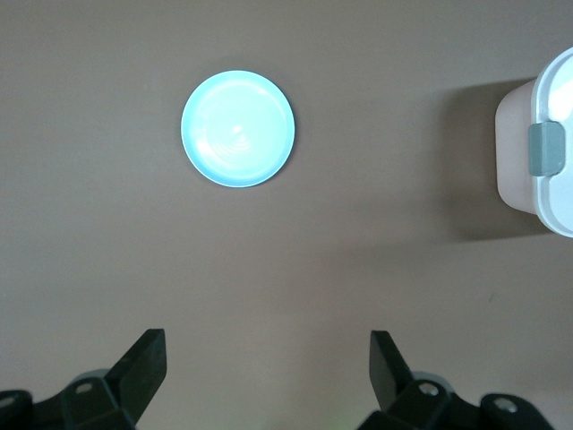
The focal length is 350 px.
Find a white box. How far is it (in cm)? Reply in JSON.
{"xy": [551, 142], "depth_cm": 41.8}
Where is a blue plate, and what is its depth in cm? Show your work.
Position in the image: (237, 127)
Edges: (238, 71), (238, 187)
Apparent size = 187 − 71 = 116 px
Real size ≈ 18.7 cm
Distance = focal length × real size ÷ apparent size = 350 × 18.7 ÷ 116 = 56.4 cm
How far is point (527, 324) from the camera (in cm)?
61.8
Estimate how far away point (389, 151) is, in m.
0.58
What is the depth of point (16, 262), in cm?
61.9
